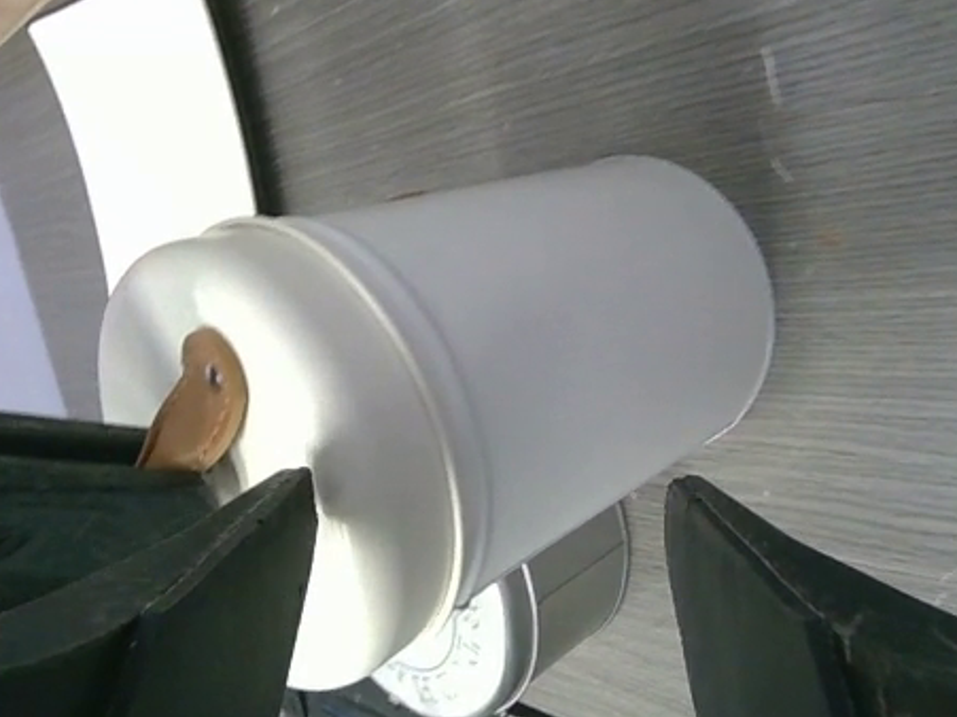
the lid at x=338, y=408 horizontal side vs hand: Left.
